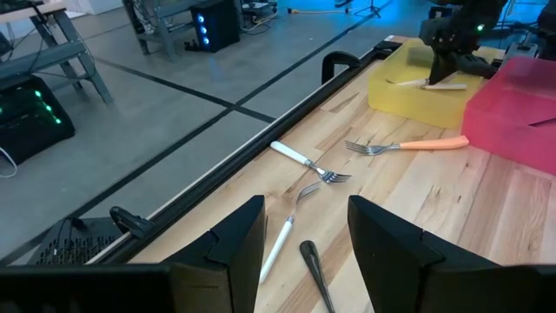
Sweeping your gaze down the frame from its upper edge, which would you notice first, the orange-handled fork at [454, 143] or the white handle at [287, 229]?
the orange-handled fork
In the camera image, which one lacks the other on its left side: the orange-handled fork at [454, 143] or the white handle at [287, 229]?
the white handle
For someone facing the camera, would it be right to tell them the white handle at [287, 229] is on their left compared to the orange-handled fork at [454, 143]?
no
